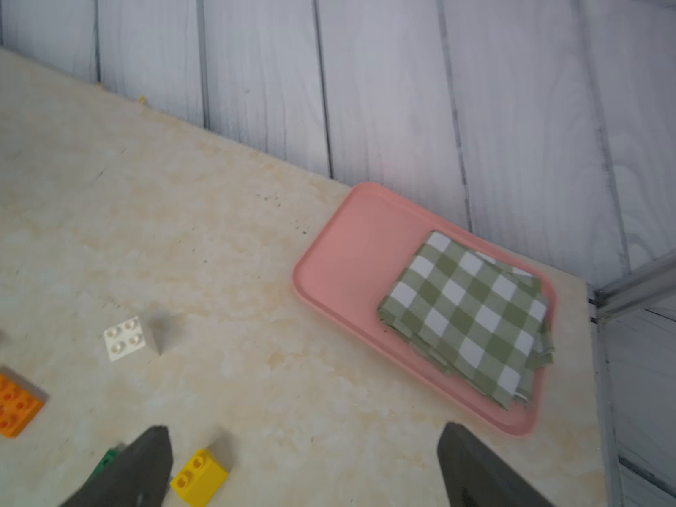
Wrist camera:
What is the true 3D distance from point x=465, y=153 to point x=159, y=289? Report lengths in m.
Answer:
Measured in 3D, the distance from point x=465, y=153 to point x=159, y=289 is 0.409 m.
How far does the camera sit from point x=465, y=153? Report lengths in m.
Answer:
Point x=465, y=153 has a depth from the camera of 0.384 m.
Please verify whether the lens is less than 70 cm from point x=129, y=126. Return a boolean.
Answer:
true
